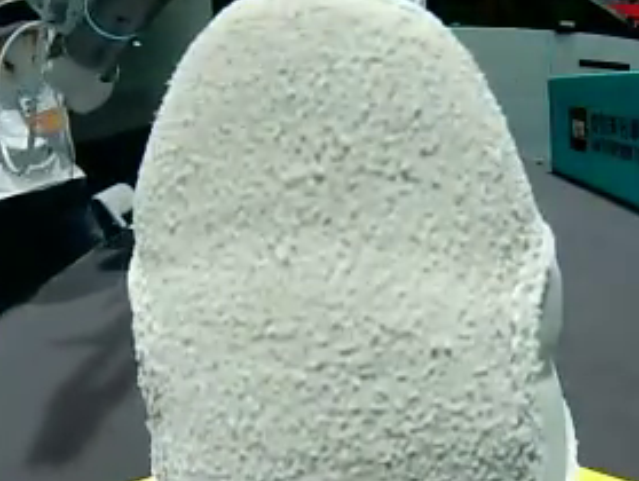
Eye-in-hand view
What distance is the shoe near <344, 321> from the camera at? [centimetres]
5.9 centimetres

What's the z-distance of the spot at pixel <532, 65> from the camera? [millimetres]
2369 millimetres

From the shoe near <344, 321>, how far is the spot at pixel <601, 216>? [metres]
0.432 metres

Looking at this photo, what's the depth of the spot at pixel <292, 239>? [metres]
0.062 metres

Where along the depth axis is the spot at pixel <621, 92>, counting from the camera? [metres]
0.412 metres

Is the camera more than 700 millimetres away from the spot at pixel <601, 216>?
no

